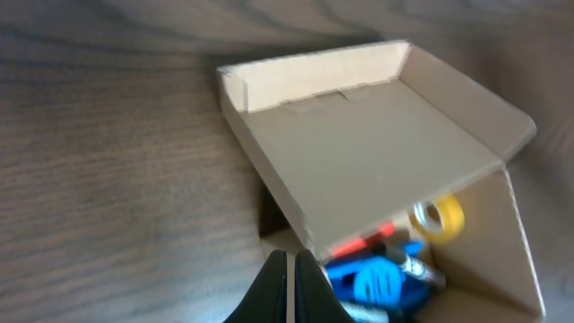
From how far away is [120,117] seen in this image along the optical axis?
0.697ft

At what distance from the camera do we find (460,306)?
285 mm

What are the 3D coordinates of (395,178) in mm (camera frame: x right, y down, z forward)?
(75, 12, 205)

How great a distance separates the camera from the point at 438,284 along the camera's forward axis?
0.31 m

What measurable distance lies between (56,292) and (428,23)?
0.46 meters

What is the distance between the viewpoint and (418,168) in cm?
21.7

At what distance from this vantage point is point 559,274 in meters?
0.44

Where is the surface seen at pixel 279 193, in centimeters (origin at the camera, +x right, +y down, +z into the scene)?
(-0.6, 2.1, 19.9)

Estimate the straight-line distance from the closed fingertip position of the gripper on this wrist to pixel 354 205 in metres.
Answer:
0.10

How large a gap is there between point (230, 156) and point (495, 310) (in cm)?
28.0

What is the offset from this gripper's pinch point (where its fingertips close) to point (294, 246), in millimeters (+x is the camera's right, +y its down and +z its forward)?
(5, 27, 116)

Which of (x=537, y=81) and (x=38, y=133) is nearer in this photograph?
(x=38, y=133)

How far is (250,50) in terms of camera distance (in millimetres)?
262

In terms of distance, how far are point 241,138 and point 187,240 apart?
0.294 ft

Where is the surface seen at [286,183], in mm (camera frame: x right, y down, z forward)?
(-2, 14, 188)

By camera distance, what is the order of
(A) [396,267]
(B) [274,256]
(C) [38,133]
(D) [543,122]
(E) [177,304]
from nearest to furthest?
(B) [274,256] → (C) [38,133] → (E) [177,304] → (A) [396,267] → (D) [543,122]

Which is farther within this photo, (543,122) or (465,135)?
(543,122)

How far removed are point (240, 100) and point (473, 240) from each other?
0.26 metres

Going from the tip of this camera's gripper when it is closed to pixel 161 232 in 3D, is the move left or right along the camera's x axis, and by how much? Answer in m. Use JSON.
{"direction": "left", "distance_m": 0.094}

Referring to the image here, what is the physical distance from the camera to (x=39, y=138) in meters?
0.19

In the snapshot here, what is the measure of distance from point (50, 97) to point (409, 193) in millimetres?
252

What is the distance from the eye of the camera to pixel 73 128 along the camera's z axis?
200 mm

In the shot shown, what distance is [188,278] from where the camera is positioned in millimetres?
222

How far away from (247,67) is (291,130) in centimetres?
5.7

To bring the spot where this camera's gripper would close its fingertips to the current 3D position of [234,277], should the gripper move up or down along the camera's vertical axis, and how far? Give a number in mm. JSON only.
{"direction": "down", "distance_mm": 61}

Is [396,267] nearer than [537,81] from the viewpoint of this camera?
Yes

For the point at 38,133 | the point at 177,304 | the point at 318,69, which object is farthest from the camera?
the point at 318,69
